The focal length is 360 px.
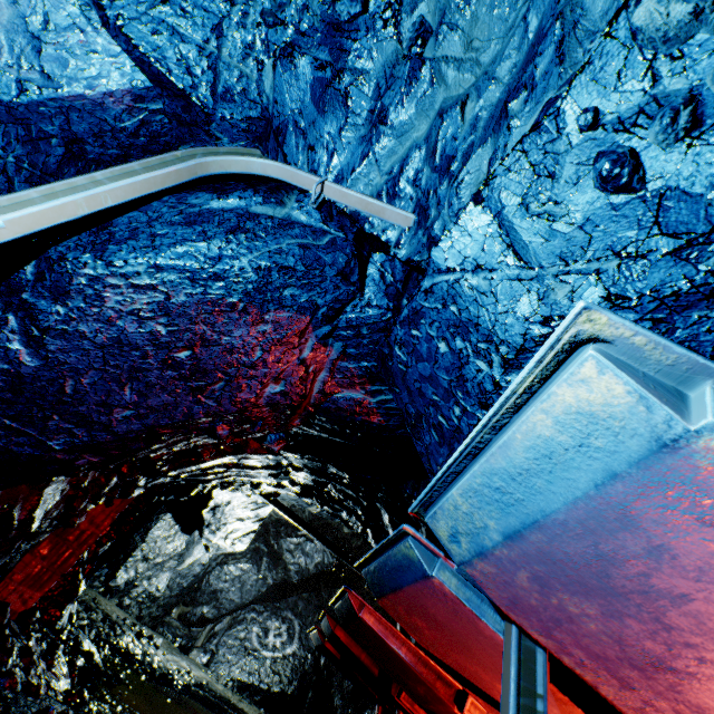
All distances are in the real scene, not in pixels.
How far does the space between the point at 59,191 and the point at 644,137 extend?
8.97 ft

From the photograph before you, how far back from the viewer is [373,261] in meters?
2.95

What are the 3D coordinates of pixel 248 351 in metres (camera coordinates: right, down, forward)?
(-0.86, -0.04, 2.83)

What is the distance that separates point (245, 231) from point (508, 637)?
3054mm

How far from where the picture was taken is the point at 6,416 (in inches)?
101

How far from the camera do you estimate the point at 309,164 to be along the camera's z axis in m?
2.70

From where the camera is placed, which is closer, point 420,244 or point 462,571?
point 462,571

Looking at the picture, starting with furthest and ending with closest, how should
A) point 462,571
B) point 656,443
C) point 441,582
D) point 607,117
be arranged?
point 441,582 → point 462,571 → point 607,117 → point 656,443

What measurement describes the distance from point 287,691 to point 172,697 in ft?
21.1

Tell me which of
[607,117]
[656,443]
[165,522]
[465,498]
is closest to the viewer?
[656,443]

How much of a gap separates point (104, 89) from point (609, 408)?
327 cm

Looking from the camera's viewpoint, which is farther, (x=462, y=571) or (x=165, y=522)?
(x=165, y=522)

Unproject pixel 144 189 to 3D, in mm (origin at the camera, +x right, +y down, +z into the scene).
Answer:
(-1370, -1082, 2301)

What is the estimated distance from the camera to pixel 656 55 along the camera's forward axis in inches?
39.9

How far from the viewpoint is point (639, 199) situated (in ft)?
3.56

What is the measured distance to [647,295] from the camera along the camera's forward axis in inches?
42.3

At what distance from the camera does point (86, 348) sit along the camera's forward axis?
248cm

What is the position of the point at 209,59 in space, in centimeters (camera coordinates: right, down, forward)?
(-98, -196, 236)

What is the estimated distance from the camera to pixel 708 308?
1.00 metres

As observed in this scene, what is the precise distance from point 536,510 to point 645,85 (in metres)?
1.46

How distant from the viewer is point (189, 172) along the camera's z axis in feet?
8.27

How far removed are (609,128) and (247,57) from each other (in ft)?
7.99

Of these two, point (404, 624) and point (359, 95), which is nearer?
point (359, 95)
